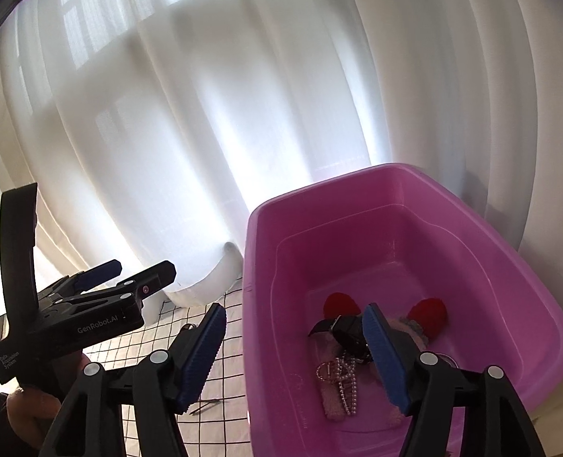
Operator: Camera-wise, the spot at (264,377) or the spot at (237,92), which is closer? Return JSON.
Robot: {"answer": "spot at (264,377)"}
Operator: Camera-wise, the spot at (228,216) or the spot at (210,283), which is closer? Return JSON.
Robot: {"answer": "spot at (228,216)"}
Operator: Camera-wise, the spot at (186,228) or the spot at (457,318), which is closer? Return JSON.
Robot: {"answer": "spot at (457,318)"}
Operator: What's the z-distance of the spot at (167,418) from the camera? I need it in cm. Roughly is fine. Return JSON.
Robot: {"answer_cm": 4}
